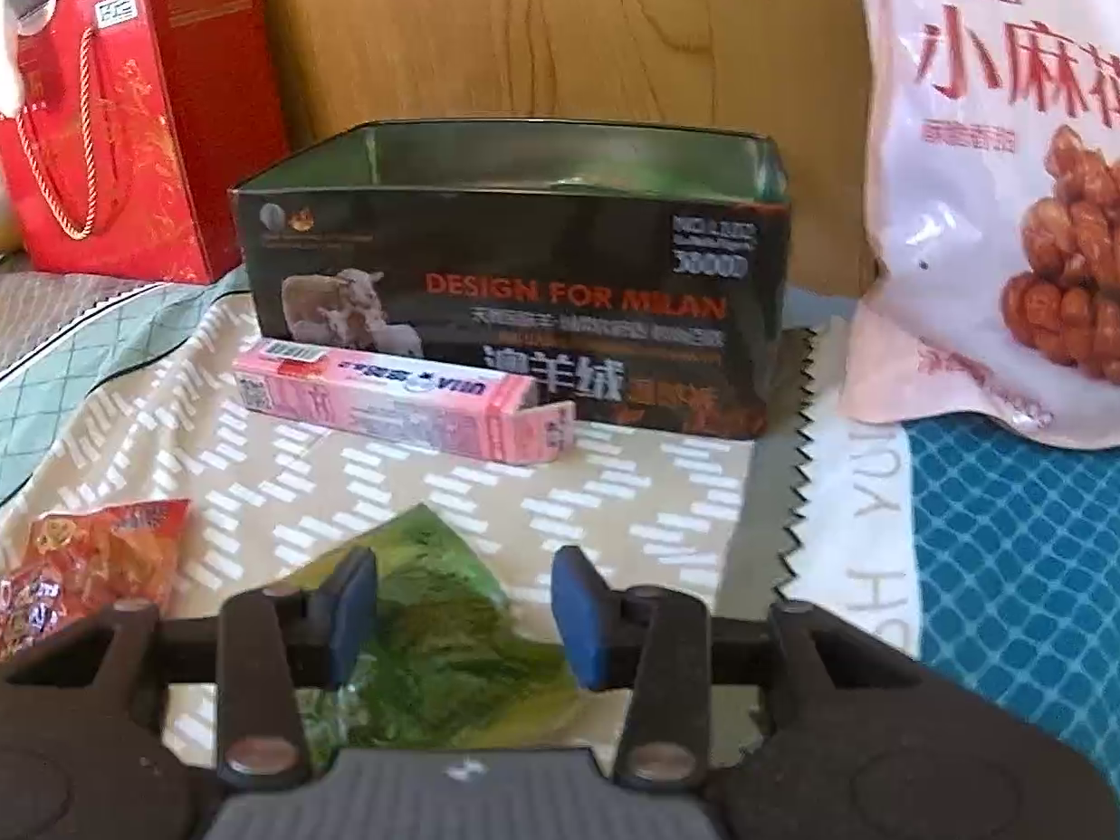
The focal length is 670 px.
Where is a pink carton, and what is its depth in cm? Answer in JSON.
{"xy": [401, 405], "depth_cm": 22.6}
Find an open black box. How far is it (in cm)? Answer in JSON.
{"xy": [513, 292], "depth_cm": 22.0}
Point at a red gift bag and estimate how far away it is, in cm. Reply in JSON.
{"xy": [135, 120], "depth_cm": 32.9}
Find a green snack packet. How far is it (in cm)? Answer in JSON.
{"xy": [442, 634], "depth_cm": 15.3}
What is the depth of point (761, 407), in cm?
21.3
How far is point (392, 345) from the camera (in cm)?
25.0
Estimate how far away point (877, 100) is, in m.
0.188
